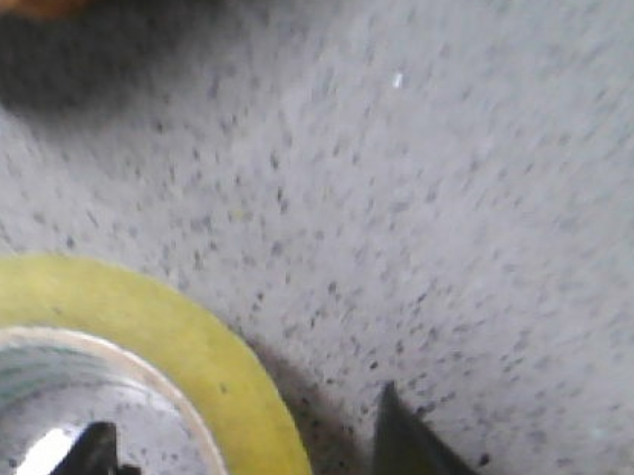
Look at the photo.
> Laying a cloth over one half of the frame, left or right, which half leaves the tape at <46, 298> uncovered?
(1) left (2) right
(2)
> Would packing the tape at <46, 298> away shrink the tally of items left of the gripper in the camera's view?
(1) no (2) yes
(2)
